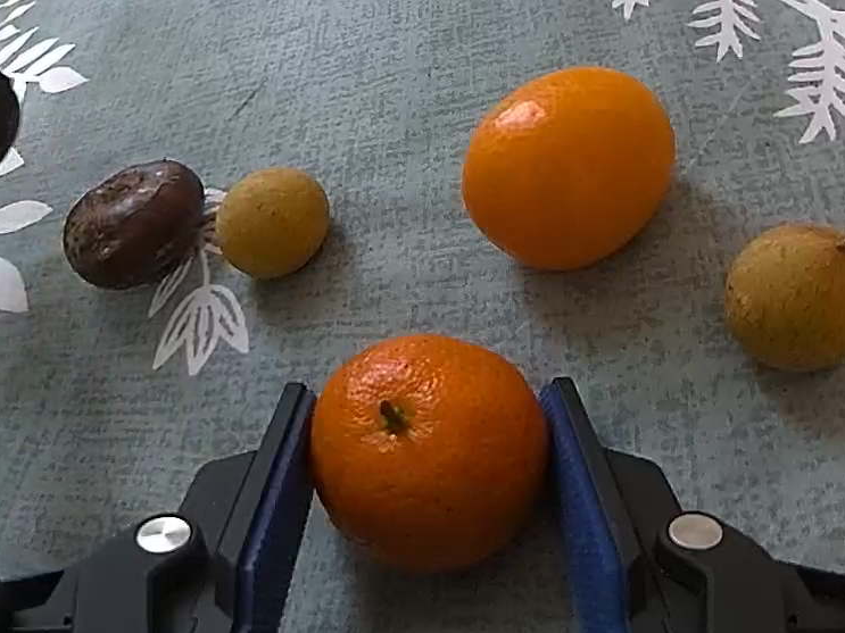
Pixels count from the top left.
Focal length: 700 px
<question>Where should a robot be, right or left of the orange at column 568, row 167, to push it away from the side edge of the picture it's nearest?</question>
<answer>Right.</answer>
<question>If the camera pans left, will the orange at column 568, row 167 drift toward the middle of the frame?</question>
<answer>No.</answer>
